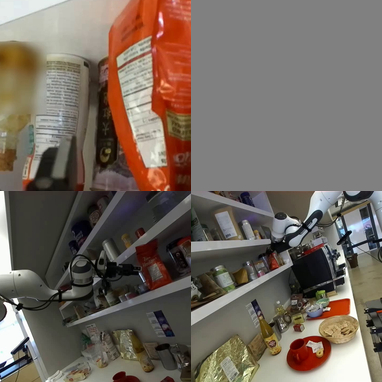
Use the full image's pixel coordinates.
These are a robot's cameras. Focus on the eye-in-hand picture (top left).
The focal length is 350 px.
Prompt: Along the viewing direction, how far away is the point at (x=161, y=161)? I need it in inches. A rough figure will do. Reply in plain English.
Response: 7 inches.

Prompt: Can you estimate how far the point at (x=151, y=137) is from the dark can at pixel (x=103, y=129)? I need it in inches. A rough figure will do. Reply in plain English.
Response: It's about 6 inches.

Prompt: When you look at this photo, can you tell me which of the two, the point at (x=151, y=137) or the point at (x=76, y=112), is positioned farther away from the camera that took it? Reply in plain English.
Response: The point at (x=76, y=112), by depth.

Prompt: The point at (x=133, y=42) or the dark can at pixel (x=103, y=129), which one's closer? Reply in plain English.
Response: That's the point at (x=133, y=42).

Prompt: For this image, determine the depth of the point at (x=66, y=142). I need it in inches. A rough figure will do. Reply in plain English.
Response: Its depth is about 6 inches.

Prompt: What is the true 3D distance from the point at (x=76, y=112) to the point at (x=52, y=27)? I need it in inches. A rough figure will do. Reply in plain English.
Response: 4 inches

